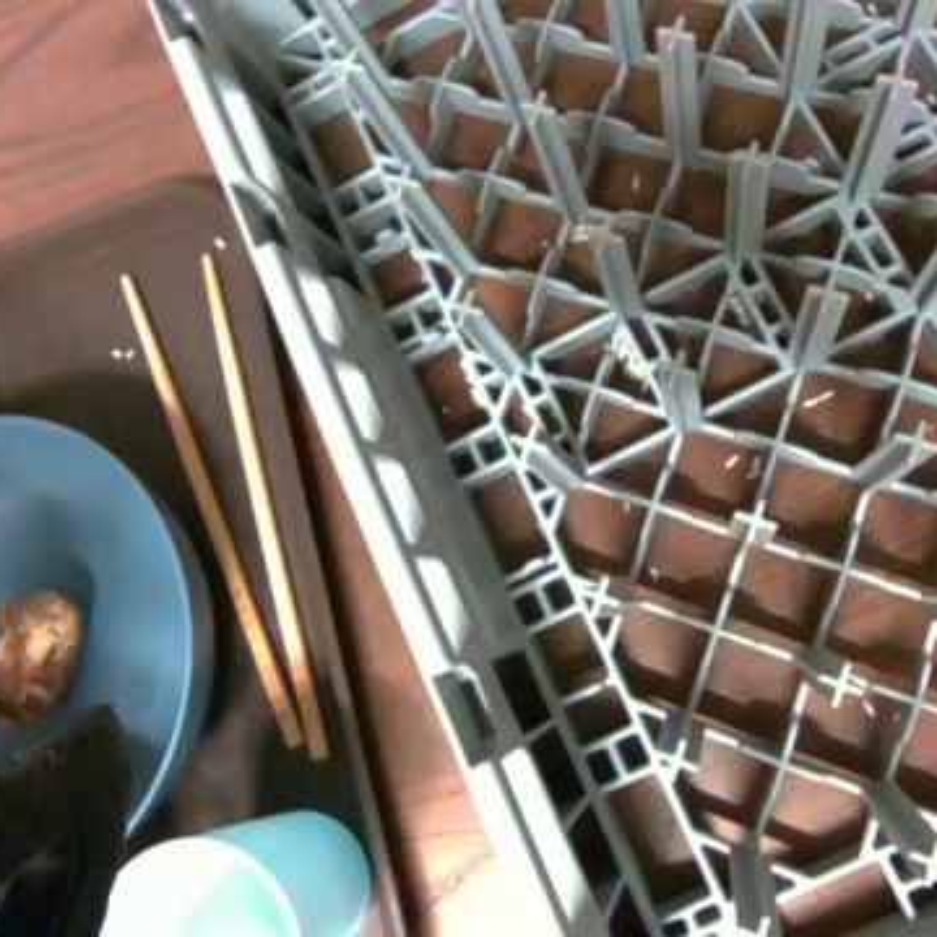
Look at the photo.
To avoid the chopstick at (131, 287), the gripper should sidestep right.
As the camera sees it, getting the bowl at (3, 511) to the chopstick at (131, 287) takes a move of 0.050 m right, 0.108 m up and 0.019 m forward.
